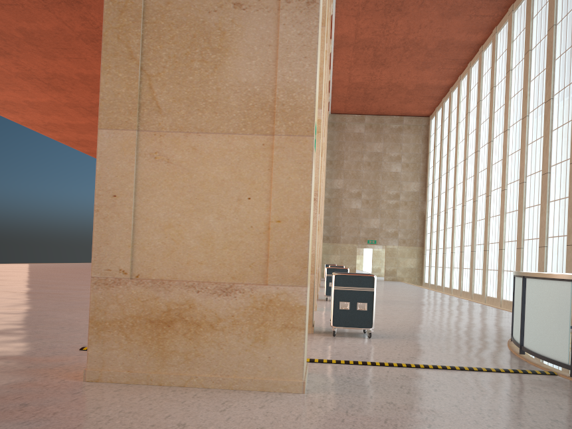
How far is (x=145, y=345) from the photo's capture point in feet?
26.5

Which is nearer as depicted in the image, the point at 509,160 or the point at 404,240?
the point at 509,160

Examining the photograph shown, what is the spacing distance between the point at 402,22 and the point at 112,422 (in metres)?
36.8

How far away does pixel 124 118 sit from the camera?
8342 mm

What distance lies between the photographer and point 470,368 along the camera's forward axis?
10.2m

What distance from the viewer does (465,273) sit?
43.1m

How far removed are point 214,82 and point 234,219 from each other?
193 centimetres

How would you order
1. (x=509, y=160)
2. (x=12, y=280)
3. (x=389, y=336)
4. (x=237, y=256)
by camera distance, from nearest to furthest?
(x=237, y=256), (x=389, y=336), (x=12, y=280), (x=509, y=160)

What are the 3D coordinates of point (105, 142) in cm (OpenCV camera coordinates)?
(-252, -100, 834)

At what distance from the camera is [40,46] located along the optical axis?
46.6 meters

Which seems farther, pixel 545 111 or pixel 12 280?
pixel 12 280

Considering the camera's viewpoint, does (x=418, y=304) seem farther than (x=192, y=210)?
Yes

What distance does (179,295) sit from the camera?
26.6ft

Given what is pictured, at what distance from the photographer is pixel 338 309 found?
1402cm

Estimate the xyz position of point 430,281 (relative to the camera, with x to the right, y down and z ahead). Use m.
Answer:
(14.10, 6.50, 56.72)

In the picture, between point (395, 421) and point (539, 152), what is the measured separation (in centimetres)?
2606

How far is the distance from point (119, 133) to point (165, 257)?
6.06ft

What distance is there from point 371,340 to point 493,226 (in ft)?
84.2

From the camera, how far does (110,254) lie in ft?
26.9

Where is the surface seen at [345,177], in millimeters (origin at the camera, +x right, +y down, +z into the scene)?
(6302, -3856, 62219)

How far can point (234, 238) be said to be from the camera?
8.14m

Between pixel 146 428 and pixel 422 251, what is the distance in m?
57.3

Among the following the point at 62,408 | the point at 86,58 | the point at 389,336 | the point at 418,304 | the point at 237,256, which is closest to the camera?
the point at 62,408
